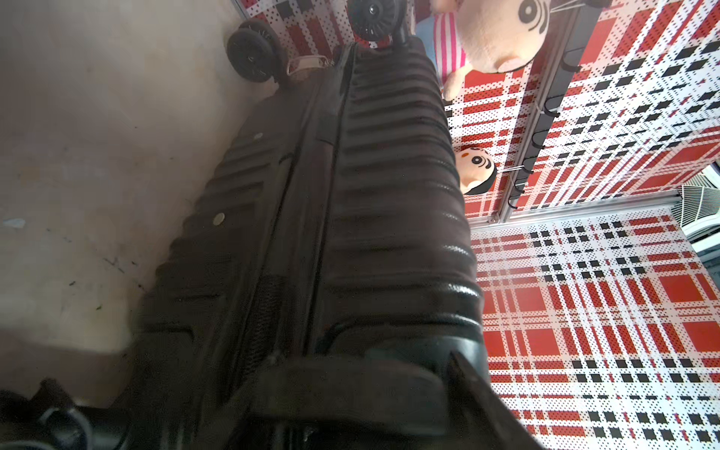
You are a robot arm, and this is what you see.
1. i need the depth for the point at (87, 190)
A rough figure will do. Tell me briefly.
Estimated at 15 cm.
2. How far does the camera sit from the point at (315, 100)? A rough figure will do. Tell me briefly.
Depth: 24 cm.
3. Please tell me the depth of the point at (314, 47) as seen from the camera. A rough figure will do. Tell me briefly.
Depth: 43 cm.
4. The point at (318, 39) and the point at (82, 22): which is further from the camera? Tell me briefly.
The point at (318, 39) lies farther out.
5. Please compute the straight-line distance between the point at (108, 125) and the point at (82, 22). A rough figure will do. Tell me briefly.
The distance is about 6 cm.
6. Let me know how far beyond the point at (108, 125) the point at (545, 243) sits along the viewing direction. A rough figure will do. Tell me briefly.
by 65 cm
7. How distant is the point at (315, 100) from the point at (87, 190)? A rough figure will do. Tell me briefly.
It's about 18 cm.
